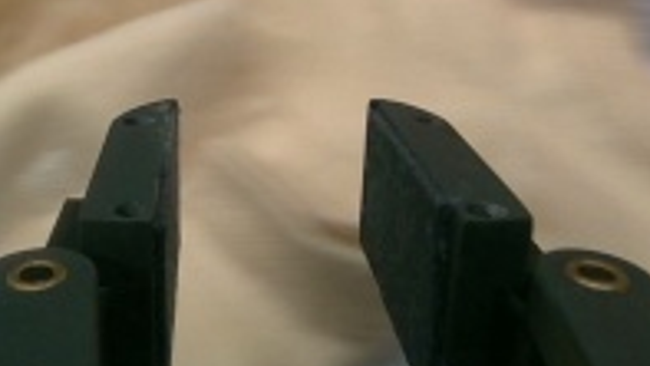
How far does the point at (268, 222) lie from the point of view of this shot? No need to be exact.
15 cm.
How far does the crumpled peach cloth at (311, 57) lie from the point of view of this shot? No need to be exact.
18 cm.
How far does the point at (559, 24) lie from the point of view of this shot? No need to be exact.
18 cm.
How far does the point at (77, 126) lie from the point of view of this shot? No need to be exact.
16 cm.
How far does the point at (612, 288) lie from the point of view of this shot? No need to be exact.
7 cm.
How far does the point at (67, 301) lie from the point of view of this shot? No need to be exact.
6 cm.
